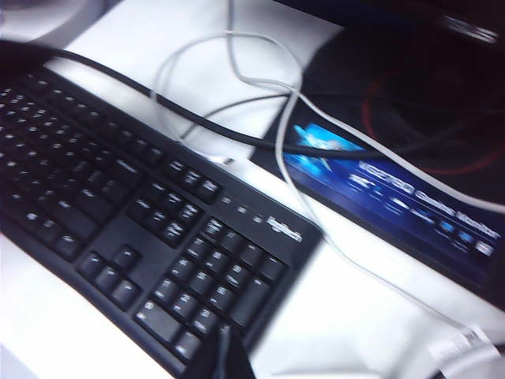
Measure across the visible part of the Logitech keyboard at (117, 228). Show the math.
Real size ≈ 15.0 cm
Endpoints: (79, 292), (171, 141)
Size in the image = √((171 - 79)² + (292 - 141)²) = 177 px
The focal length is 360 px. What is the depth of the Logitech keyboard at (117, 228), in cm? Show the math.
Distance from the camera = focal length · real size / size in the image = 360 · 15.0 / 177 = 30.5 cm
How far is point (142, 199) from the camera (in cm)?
30.7
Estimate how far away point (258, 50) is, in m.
0.41
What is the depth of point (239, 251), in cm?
27.9
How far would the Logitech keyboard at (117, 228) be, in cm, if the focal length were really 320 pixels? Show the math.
Distance from the camera = focal length · real size / size in the image = 320 · 15.0 / 177 = 27.1 cm
